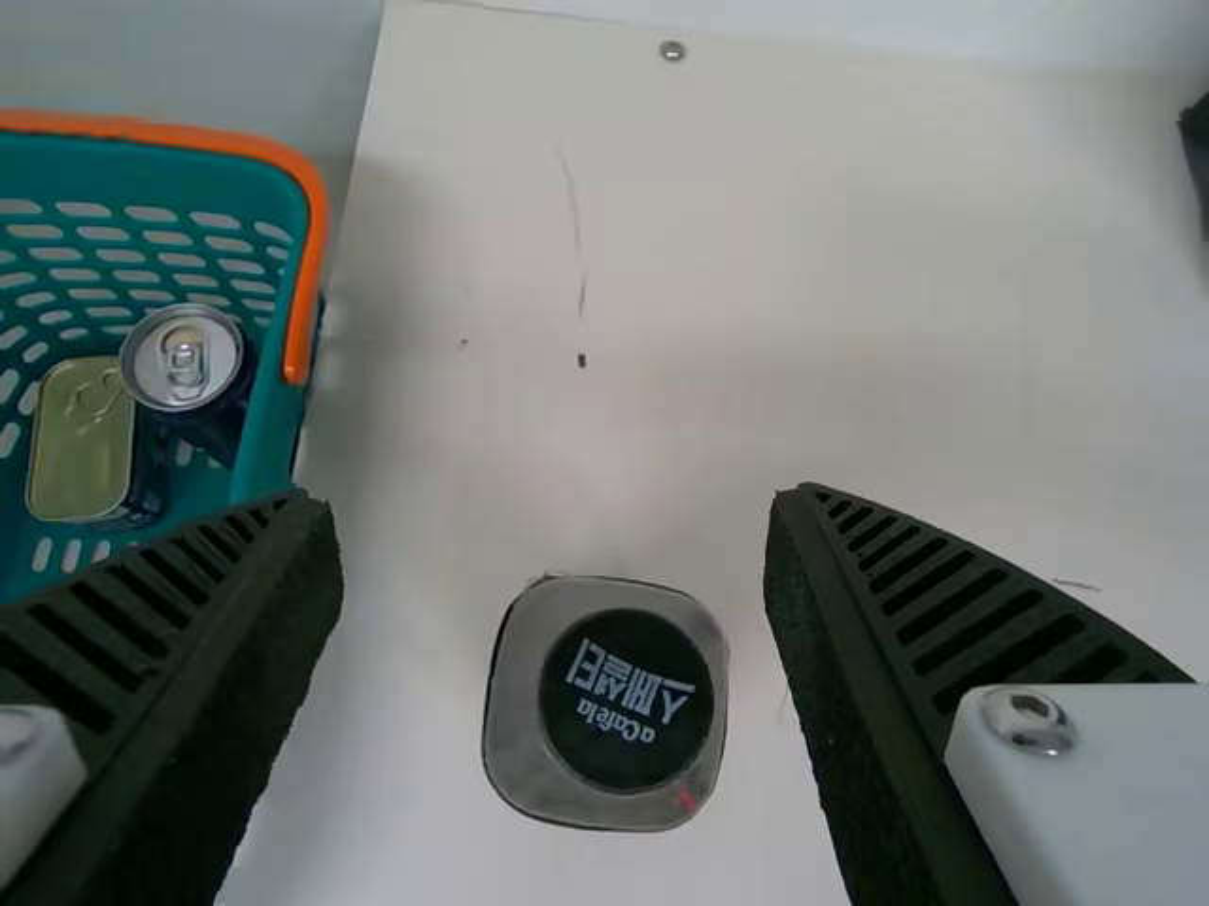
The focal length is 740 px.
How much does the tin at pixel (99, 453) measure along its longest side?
10.5 centimeters.
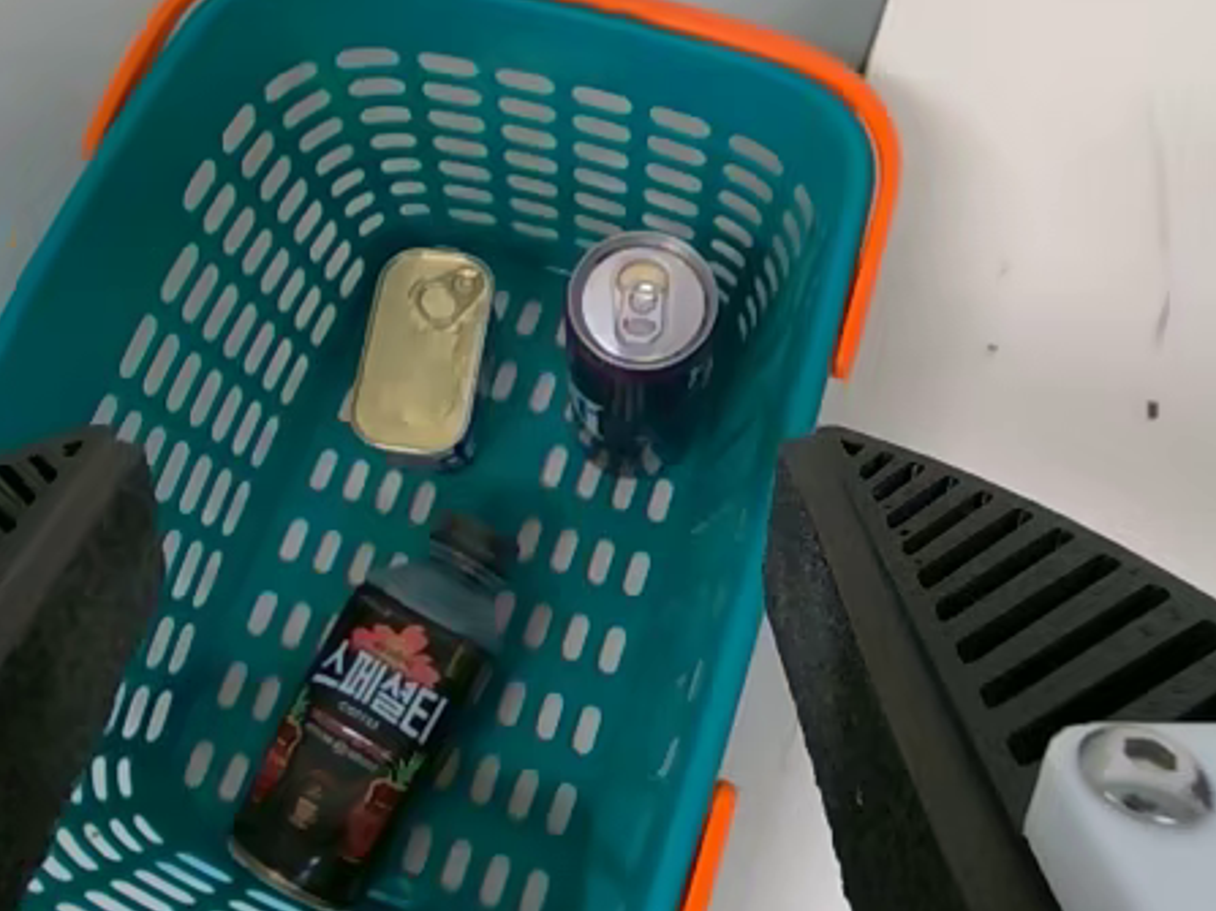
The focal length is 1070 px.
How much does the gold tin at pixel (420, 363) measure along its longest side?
10.4 centimeters.
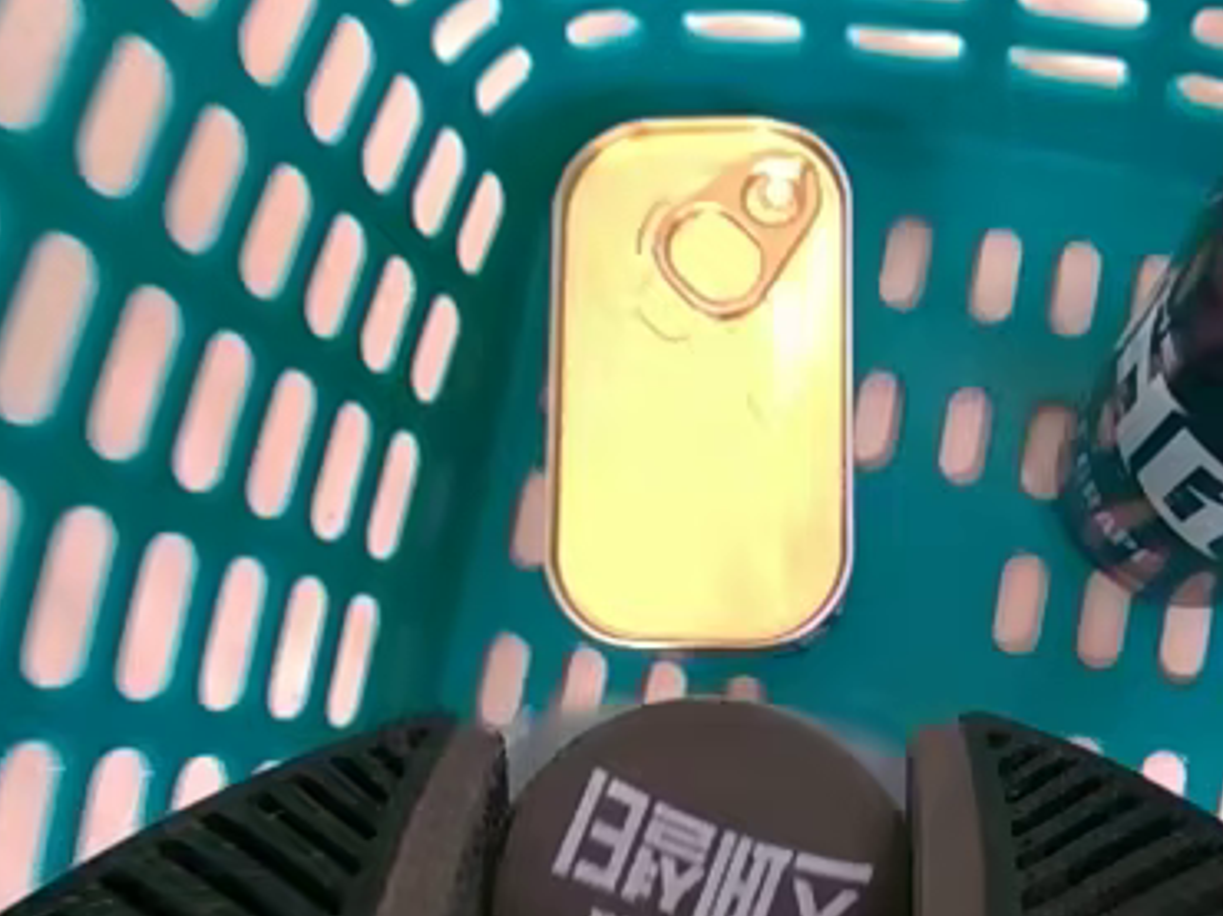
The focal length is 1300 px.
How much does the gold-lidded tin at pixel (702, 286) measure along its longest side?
10.1 centimeters.
